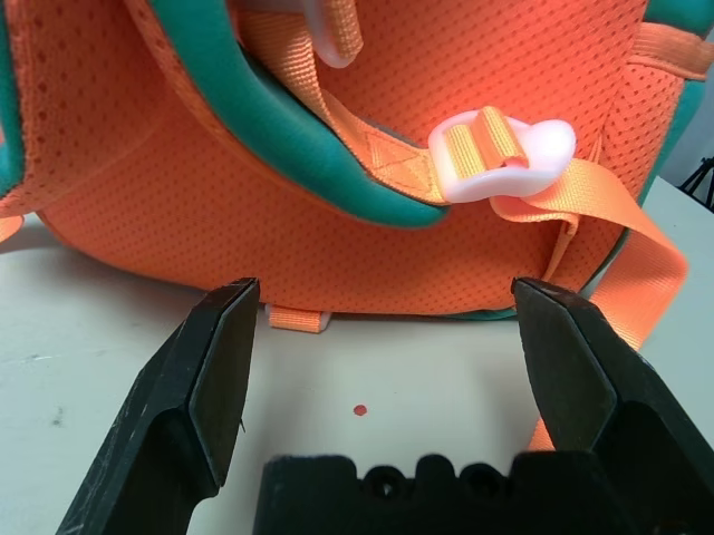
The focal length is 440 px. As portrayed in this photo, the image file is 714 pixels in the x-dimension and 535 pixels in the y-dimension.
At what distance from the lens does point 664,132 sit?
157 mm

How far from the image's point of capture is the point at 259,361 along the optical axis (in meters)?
0.176

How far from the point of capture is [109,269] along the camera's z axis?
205 mm

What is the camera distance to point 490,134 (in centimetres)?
13.1

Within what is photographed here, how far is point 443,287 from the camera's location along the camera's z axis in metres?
0.183

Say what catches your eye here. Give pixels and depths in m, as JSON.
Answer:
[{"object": "white plastic buckle", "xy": [547, 149], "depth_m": 0.129}]

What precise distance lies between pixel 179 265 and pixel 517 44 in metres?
0.146

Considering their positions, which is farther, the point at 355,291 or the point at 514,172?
the point at 355,291

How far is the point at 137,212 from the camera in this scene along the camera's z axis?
16.2 cm

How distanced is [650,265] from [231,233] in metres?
0.171

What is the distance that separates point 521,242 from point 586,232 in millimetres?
24

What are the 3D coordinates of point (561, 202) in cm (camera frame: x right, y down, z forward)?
(6.8, -2.1, 14.2)

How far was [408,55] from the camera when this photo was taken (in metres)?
0.135

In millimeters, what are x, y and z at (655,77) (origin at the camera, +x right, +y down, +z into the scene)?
(104, -65, 148)

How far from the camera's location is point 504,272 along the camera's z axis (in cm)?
18.1
